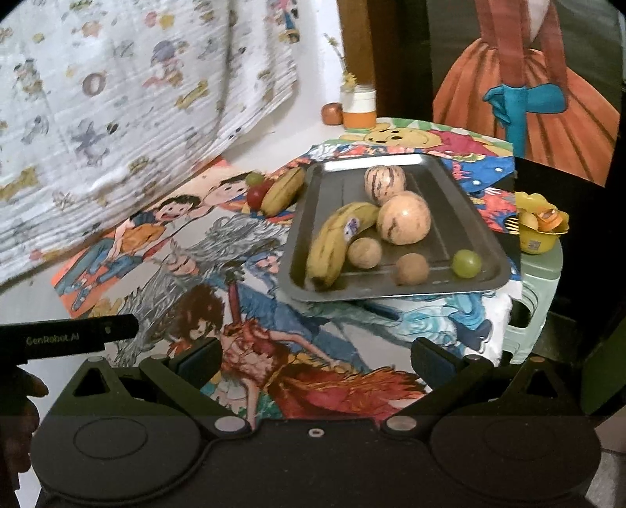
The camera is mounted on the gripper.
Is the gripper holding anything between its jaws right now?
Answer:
No, the space between its jaws is empty.
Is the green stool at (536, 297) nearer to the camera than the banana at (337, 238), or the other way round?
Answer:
banana
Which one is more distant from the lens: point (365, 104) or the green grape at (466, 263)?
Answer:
point (365, 104)
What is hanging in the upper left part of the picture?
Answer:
It is a white cloth printed with colourful cartoon-like figures.
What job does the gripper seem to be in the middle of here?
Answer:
It seems to be picking up or sorting fruit on and around a tray, though nothing is in its jaws yet.
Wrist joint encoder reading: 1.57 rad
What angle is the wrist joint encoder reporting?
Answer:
The wrist joint encoder is reporting 1.57 rad.
